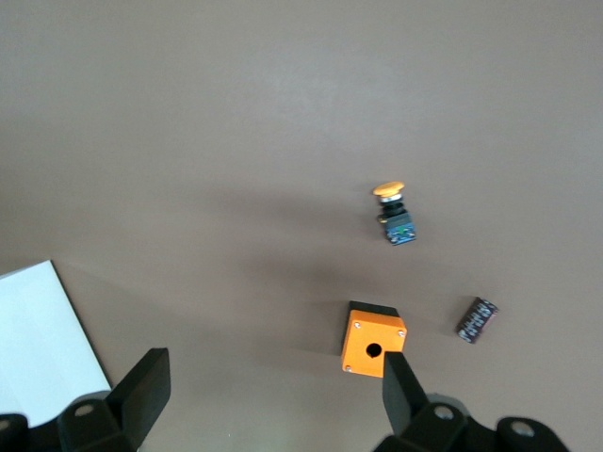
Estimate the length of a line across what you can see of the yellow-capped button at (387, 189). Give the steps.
True span ≈ 3.9 cm
Edges: (374, 194), (403, 185)
Span in the image = √((403 - 374)² + (194 - 185)²) = 30 px
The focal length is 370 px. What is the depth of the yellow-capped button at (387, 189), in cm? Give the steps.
Depth = focal length · true span / span in the image = 370 · 3.9 / 30 = 48.1 cm
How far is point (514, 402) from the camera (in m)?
0.563
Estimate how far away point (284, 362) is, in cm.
56.8
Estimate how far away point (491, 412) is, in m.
0.569
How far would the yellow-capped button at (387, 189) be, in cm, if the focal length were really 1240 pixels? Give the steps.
Depth = focal length · true span / span in the image = 1240 · 3.9 / 30 = 161.2 cm
